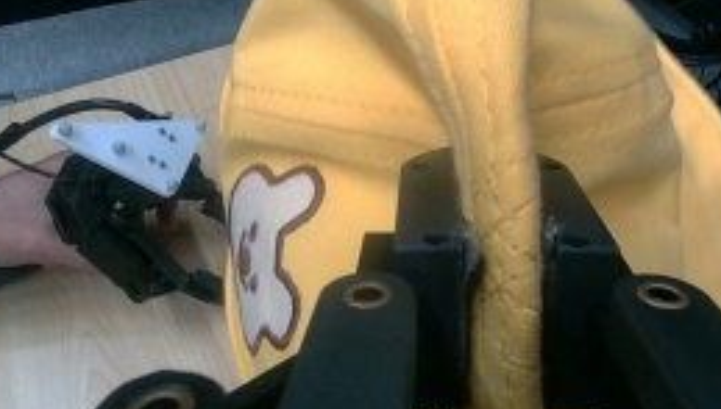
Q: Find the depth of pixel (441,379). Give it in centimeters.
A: ~8.2 cm
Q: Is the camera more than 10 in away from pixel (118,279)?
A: Yes
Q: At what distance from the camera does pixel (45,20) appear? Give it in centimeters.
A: ~141.8 cm
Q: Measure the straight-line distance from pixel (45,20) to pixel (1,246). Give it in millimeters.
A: ~1211 mm
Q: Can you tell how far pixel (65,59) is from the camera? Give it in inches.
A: ~53.6 in
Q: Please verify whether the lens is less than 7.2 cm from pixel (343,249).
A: No
